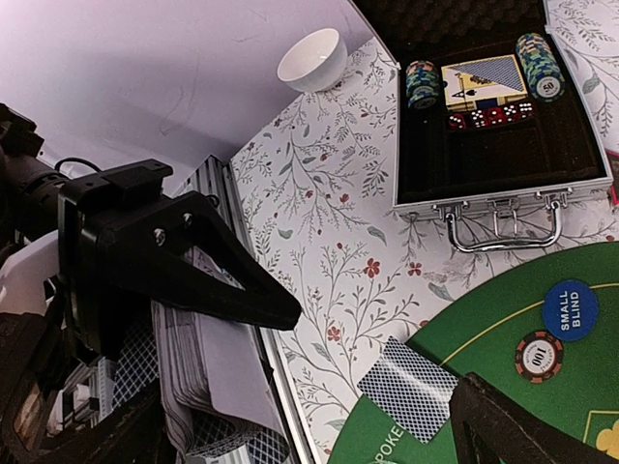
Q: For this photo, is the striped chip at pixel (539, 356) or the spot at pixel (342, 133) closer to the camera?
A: Pretty sure it's the striped chip at pixel (539, 356).
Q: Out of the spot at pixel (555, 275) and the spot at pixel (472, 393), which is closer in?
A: Closer: the spot at pixel (472, 393)
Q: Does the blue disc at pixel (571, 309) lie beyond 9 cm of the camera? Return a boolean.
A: True
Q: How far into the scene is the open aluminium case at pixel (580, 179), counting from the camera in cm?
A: It's roughly 20.0 cm from the lens.
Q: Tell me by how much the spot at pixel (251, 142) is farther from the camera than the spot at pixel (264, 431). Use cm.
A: About 47.2 cm further away.
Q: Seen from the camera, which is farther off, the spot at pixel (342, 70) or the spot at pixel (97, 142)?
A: The spot at pixel (97, 142) is more distant.
